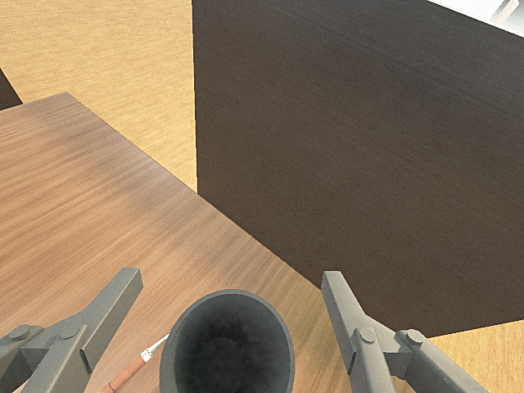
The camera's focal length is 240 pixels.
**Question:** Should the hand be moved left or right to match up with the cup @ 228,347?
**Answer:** Pretty sure it's left.

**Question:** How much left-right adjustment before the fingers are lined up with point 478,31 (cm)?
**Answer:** 28.6 cm right, roughly.

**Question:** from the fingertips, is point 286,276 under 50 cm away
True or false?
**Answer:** True.

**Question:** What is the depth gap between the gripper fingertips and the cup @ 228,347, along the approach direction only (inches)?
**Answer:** The cup @ 228,347 is 2.9 in ahead.

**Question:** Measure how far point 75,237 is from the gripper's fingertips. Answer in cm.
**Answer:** Close to 25.6 cm.

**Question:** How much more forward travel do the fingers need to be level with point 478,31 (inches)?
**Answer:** Around 10.6 in to go.

